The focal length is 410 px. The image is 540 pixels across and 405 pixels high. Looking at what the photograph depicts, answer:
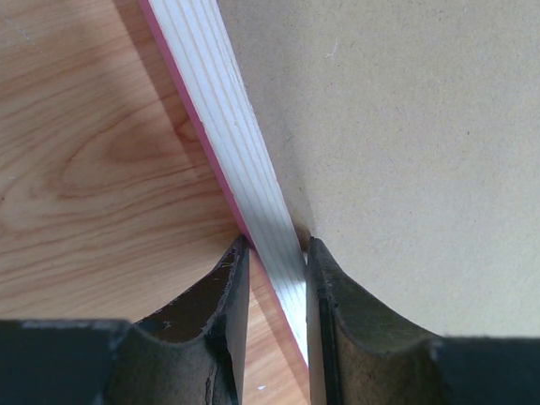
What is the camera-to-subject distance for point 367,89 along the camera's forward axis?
0.435 feet

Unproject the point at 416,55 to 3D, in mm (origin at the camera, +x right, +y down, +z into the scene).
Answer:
(49, -49, 134)

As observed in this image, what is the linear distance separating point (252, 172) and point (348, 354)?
2.92 inches

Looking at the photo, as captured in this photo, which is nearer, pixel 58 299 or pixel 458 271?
pixel 58 299

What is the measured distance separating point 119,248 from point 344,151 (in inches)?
3.24

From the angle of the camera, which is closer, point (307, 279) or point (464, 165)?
point (307, 279)

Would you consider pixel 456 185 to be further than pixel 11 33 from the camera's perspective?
Yes

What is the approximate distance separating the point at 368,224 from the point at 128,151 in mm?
96

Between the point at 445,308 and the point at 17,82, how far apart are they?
0.22 meters

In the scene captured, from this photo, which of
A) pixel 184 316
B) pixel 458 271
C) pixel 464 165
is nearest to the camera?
pixel 184 316

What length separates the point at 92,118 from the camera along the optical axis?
11.1 centimetres

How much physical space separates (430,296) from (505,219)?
0.06 m

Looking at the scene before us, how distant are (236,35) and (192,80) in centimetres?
1.7

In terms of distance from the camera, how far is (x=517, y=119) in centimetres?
16.9

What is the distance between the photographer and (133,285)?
0.464ft

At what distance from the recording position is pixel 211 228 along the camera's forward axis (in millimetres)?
144

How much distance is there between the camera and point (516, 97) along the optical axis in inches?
6.38

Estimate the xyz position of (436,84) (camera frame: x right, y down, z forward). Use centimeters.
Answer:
(6.0, -4.2, 14.3)

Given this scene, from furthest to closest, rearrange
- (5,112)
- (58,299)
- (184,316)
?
(58,299), (5,112), (184,316)

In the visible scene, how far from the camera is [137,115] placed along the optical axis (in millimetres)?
115

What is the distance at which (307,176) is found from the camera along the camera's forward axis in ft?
0.46

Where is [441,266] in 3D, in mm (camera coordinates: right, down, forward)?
(86, 32, 199)

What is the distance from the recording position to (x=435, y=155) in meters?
0.16
